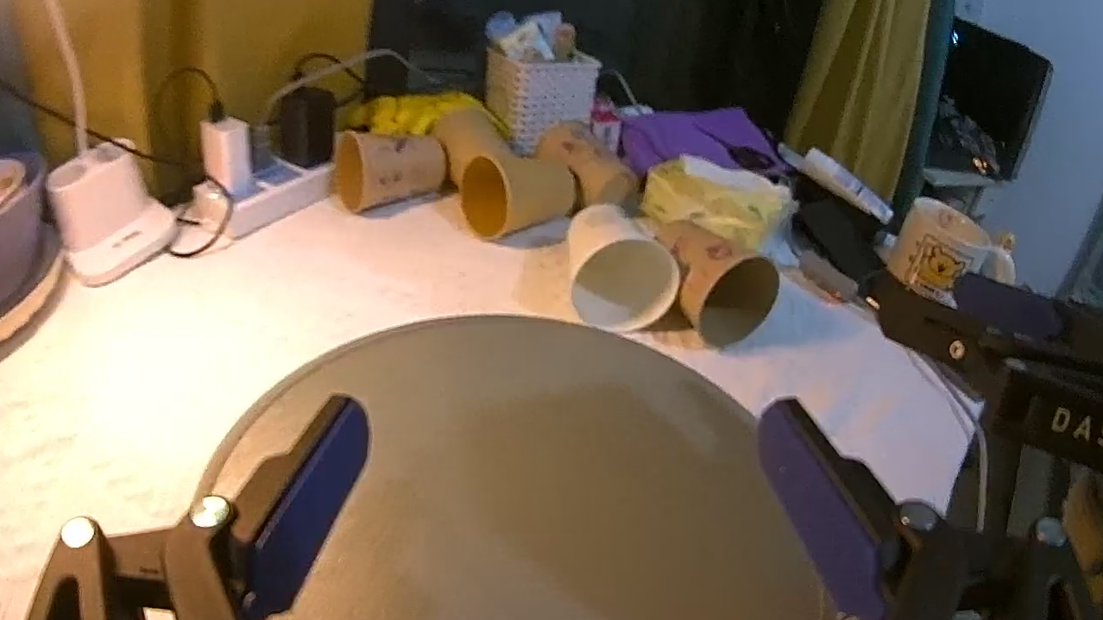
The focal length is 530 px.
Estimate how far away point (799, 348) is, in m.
0.36
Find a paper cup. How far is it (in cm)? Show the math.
Location: (627, 278)
Opposite edges: (570, 271), (676, 262)
Size in the image = √((676 - 570)² + (271 - 262)²) = 106 px
Physical size ≈ 7.2 cm
Depth = focal length × physical size / size in the image = 530 × 7.2 / 106 = 36.0 cm
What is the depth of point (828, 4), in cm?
90.3
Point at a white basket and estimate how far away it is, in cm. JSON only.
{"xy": [531, 96], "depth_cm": 52.2}
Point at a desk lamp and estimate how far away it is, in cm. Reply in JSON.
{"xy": [110, 221], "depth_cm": 31.7}
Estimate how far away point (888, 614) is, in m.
0.05
